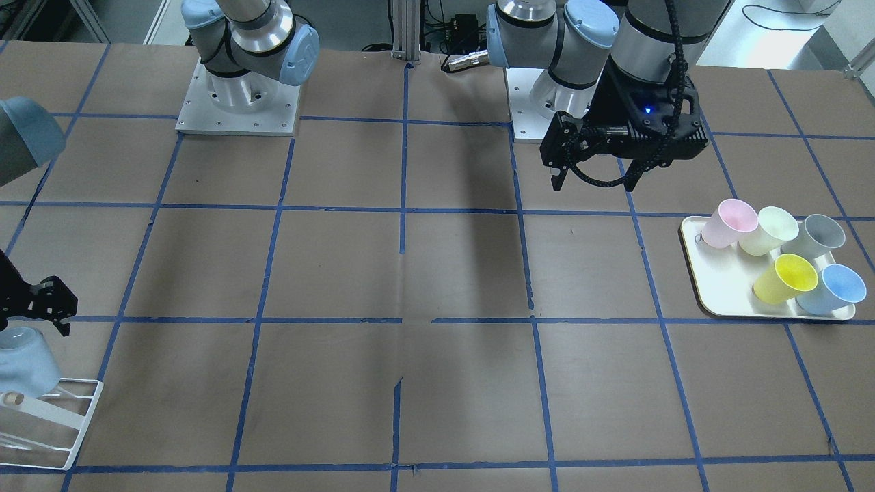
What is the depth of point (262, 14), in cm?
79.2
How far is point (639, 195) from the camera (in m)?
1.016
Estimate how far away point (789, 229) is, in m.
0.909
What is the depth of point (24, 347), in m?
0.638
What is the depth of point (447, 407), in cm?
77.8
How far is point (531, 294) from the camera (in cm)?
89.0
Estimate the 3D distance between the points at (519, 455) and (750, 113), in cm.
99.6
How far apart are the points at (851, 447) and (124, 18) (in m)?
3.249
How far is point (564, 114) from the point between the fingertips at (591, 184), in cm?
12.0
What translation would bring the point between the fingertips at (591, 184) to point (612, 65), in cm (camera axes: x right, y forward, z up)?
-2.5, -14.1, 9.4
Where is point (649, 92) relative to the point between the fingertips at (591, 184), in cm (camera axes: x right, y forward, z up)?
0.2, -16.1, 6.2
